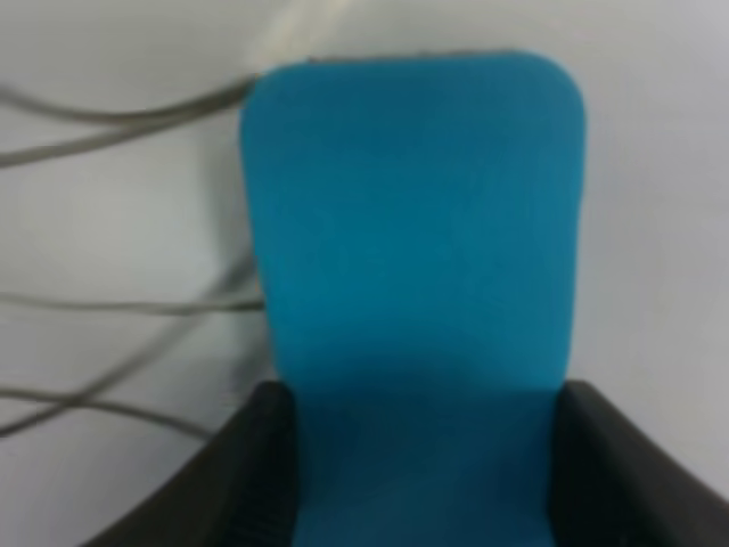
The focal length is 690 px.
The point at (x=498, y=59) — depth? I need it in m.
0.106
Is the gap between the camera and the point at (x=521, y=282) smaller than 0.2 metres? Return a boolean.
true
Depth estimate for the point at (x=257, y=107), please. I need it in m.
0.106
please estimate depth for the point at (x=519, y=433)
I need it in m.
0.115
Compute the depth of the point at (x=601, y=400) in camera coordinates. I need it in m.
0.110
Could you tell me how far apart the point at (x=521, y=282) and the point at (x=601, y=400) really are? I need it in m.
0.022
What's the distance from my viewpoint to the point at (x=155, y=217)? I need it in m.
0.126
